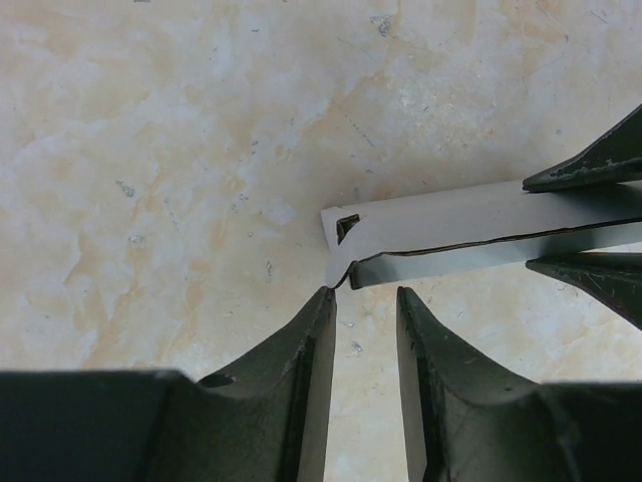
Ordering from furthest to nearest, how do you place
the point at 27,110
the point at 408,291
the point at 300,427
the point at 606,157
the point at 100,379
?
1. the point at 27,110
2. the point at 408,291
3. the point at 606,157
4. the point at 300,427
5. the point at 100,379

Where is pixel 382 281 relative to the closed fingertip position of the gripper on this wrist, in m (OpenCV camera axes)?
(0.005, -0.006, -0.006)

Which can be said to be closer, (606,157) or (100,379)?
(100,379)

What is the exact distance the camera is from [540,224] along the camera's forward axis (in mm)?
137

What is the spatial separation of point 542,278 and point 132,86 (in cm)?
24.0

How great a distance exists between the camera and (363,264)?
13.9cm

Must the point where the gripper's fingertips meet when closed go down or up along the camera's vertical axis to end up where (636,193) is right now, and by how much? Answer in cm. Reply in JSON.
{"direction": "up", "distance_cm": 3.6}

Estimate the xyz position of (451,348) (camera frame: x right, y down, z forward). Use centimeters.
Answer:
(2.8, 2.3, 8.9)

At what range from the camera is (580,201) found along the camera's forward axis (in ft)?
0.460

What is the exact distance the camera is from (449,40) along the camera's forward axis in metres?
0.222

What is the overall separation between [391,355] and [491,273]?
73mm

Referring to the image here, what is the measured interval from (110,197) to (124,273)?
3.9cm

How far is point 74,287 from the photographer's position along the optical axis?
0.232 meters

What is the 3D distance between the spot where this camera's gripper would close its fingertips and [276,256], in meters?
0.093

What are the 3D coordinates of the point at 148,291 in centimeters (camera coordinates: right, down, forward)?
(-8.8, 2.6, 23.3)

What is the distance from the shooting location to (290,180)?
22.9 centimetres

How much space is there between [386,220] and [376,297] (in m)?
0.099

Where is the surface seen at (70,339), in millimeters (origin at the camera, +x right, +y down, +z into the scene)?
(-127, 51, 235)

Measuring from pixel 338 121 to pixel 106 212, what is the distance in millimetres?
126

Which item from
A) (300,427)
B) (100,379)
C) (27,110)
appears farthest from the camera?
(27,110)

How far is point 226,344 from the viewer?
9.33 inches

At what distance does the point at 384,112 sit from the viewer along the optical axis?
0.226 meters

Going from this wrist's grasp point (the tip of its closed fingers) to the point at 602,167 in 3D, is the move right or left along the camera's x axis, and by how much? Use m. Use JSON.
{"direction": "right", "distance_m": 0.065}

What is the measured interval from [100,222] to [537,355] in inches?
9.81

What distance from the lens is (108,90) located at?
0.222m

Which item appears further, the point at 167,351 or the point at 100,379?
the point at 167,351

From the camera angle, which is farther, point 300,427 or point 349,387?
point 349,387
